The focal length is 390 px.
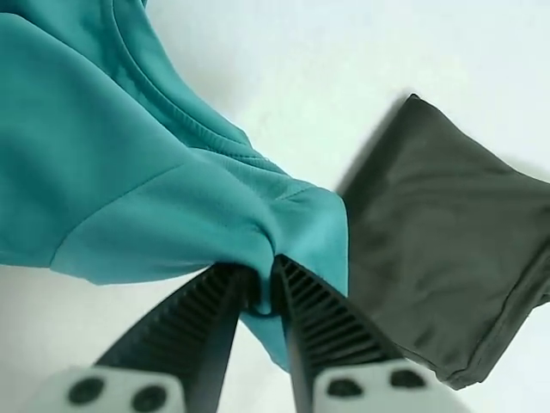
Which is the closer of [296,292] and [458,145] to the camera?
[296,292]

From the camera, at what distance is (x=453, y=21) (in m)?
0.271

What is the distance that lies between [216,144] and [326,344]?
0.145 meters

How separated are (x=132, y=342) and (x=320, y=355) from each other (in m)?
0.042

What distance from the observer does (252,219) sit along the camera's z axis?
136 mm

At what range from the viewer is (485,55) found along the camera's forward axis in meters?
0.279

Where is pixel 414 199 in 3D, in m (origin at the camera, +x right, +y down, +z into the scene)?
(0.088, -0.005, 0.261)

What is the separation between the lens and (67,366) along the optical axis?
251 mm

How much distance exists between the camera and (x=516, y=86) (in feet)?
0.938

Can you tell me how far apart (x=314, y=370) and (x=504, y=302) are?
0.847 ft

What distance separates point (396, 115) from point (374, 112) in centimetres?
1.6

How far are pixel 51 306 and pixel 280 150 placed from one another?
6.96 inches

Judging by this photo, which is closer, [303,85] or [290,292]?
[290,292]

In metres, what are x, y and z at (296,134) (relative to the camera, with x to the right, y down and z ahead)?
(0.009, -0.049, 0.261)

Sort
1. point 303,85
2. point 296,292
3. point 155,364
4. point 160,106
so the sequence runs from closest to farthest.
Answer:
point 155,364 → point 296,292 → point 160,106 → point 303,85

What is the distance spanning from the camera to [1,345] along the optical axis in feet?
0.793

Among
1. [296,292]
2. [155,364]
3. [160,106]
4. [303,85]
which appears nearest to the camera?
[155,364]

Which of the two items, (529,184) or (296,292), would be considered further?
(529,184)

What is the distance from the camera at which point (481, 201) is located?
0.893ft

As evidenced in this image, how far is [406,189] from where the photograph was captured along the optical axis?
259mm

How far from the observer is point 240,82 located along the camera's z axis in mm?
250

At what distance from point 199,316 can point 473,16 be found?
0.284m

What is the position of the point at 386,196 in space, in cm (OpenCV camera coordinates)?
(6.8, -0.7, 25.7)
